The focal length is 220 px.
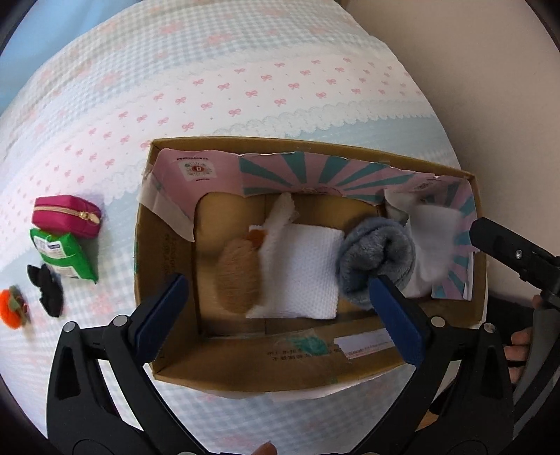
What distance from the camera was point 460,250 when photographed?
172mm

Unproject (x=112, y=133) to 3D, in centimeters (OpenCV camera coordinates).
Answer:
(-23.4, -11.8, 22.0)

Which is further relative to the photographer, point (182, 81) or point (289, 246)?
point (182, 81)

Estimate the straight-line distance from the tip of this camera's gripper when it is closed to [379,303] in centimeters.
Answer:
6.3

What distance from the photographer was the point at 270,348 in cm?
17.4

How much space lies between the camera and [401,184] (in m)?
0.192

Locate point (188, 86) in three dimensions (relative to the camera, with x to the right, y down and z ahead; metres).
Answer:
(-0.130, -0.187, 0.248)

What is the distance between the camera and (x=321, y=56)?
0.981 feet

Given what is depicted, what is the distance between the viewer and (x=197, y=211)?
0.703 feet

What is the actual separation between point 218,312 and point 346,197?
186 mm

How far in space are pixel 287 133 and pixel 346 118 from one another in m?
0.097

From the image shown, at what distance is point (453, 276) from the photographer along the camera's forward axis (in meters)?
0.181

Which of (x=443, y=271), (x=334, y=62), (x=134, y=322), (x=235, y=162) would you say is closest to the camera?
(x=134, y=322)

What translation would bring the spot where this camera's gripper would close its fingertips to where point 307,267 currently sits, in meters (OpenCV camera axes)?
(0.029, 0.016, 0.084)

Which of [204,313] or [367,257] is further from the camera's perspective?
[204,313]

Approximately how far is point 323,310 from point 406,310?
0.146 meters

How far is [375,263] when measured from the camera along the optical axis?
0.170 m

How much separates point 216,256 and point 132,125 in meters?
0.216

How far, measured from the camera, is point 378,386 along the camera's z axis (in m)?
0.210

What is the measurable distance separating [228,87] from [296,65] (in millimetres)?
120

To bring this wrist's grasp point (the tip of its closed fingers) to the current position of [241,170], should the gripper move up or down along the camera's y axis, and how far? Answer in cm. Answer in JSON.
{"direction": "up", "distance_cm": 7.2}

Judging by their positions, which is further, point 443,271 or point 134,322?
point 443,271

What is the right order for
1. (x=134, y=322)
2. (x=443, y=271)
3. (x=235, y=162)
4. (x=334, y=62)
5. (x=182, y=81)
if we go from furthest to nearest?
(x=334, y=62) > (x=182, y=81) > (x=443, y=271) > (x=235, y=162) > (x=134, y=322)

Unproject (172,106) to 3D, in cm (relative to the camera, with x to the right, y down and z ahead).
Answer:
(-14.5, -15.1, 23.9)

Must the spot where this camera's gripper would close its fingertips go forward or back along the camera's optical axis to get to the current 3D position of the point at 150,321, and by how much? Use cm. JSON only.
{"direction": "back", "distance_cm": 6.3}

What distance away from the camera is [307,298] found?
210 mm

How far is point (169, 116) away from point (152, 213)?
0.169m
